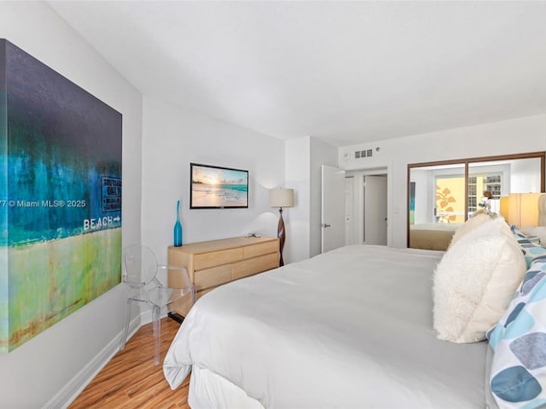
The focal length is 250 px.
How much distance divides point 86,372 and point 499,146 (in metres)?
5.41

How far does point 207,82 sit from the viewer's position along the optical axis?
95.4 inches

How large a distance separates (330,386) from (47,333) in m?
1.68

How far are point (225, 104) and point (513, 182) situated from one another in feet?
13.7

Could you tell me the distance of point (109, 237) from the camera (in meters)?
2.08

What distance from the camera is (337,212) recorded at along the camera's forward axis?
4941 mm

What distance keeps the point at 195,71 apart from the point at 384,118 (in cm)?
258

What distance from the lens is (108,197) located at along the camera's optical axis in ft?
6.83

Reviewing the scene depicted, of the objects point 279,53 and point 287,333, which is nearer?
point 287,333

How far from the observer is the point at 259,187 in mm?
4228

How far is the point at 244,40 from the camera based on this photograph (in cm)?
181

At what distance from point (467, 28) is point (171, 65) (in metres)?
2.23

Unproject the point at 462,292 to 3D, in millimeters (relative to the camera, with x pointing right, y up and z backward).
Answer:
(717, -333, -954)

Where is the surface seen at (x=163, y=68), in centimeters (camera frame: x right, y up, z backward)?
(-96, 120, -219)

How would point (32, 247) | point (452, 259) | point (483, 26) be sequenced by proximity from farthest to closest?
point (483, 26), point (32, 247), point (452, 259)

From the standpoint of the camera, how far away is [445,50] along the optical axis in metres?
1.94

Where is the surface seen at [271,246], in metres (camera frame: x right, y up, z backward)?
(-0.02, -0.62, -3.70)

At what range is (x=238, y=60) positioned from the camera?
6.76ft

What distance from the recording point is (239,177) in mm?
3844

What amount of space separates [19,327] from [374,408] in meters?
1.70

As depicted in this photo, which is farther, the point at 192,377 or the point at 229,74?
the point at 229,74

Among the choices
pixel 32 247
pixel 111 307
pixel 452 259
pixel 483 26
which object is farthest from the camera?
pixel 111 307
